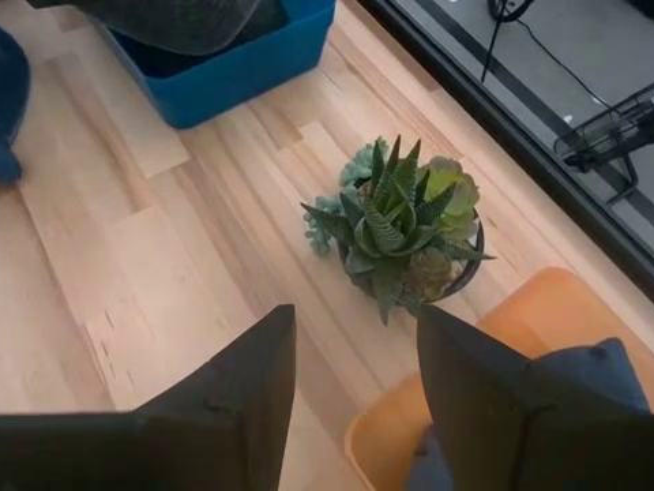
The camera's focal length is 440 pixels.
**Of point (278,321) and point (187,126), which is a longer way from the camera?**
Point (187,126) is more distant.

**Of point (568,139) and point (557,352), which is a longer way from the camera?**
Point (568,139) is more distant.

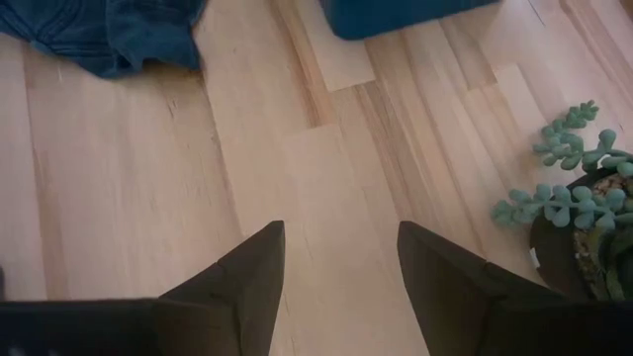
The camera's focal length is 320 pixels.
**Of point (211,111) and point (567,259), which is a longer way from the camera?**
Point (211,111) is more distant.

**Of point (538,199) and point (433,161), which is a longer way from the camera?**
Point (433,161) is more distant.

